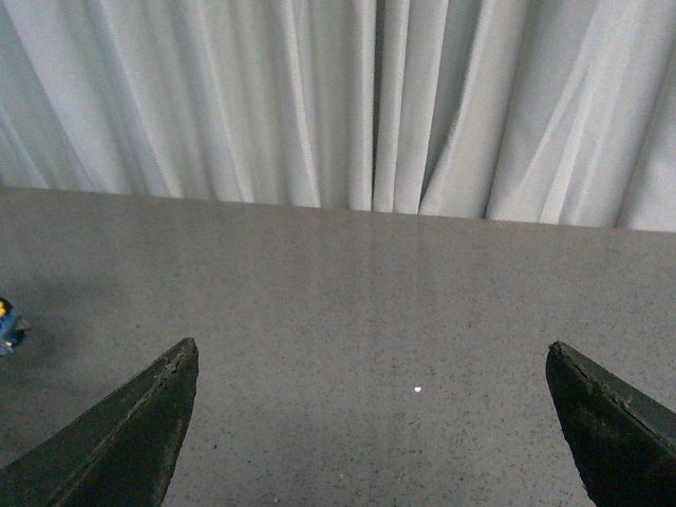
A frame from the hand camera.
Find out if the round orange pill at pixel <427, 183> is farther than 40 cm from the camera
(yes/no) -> can't see any round orange pill
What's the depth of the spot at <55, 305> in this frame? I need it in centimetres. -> 50.2 cm
